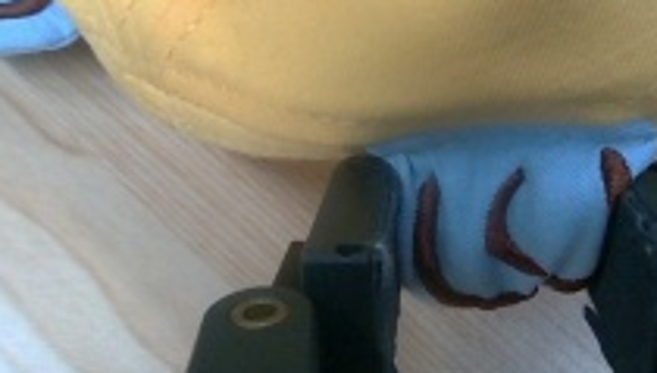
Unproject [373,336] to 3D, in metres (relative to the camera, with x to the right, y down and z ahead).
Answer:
(0.005, 0.017, 0.076)

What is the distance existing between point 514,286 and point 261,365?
4.4 cm

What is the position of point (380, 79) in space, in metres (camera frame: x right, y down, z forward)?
(0.007, -0.014, 0.092)

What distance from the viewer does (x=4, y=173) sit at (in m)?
0.15

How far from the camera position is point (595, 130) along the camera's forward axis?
0.09m

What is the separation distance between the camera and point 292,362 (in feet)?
0.21

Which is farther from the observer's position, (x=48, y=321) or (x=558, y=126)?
(x=48, y=321)

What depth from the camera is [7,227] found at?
5.88 inches

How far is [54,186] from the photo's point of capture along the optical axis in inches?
6.03

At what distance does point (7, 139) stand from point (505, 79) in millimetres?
112

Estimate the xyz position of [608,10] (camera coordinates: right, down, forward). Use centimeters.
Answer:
(3.6, -2.3, 8.4)

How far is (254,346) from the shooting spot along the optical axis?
66 millimetres

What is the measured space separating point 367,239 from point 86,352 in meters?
0.09

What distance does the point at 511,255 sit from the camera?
9.1 centimetres

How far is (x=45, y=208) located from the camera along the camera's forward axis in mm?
151

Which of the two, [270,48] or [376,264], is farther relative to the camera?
[270,48]

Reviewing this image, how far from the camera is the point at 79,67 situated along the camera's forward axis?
164mm

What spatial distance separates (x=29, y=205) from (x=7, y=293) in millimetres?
19

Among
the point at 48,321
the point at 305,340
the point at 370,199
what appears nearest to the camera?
the point at 305,340

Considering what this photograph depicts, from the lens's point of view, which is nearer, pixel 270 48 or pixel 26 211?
pixel 270 48

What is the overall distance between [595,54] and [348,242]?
4.4 cm

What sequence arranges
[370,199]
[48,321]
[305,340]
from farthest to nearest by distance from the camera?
[48,321], [370,199], [305,340]
